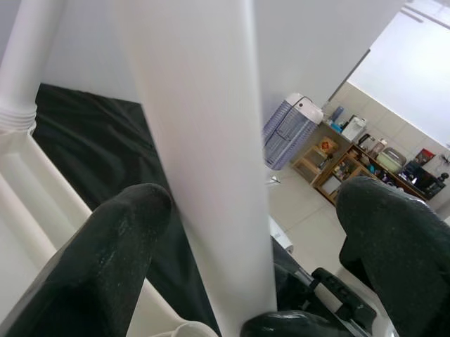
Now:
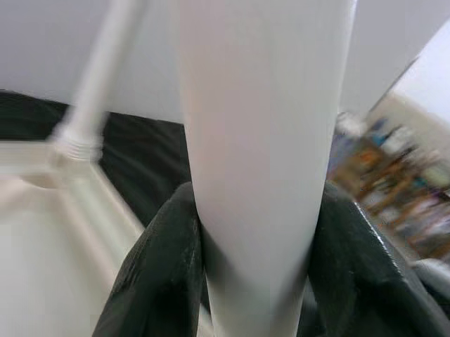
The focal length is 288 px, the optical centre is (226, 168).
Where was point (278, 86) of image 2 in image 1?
out of view
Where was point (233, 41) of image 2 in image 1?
out of view
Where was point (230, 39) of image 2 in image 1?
out of view
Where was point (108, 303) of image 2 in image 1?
on the gripper
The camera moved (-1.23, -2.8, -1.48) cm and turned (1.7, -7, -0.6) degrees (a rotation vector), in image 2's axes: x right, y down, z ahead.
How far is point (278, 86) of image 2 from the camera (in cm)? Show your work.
In image 1: out of view, so can't triangulate
Depth by eye: about 5.6 cm
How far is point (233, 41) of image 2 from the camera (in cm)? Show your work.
In image 1: out of view, so can't triangulate
Depth by eye: about 5.4 cm
